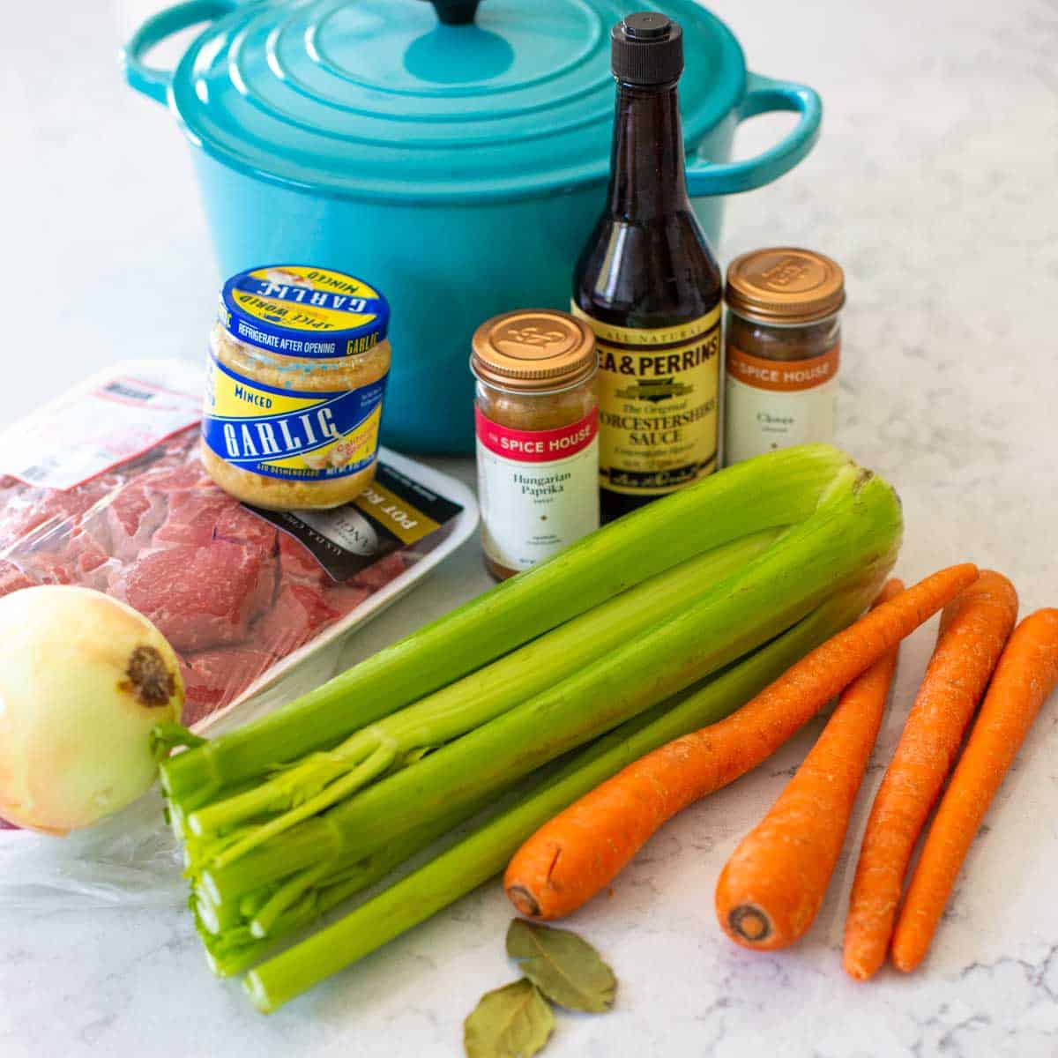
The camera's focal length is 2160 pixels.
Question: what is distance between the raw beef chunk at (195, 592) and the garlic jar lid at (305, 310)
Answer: 11.8 cm.

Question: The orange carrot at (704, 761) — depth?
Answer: 76.3 cm.

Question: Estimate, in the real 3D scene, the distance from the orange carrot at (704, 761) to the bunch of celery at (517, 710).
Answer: 6.8 cm.

